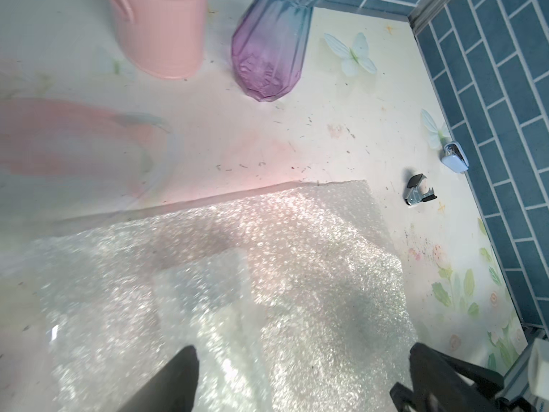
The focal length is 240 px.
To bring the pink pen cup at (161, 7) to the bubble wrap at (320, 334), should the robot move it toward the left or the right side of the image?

Right.

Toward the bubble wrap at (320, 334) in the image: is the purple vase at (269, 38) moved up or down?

Down.

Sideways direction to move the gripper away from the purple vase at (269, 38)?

Right.

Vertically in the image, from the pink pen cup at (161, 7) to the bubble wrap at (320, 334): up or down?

Down.

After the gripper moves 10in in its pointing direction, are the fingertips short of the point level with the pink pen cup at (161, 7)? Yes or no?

No.

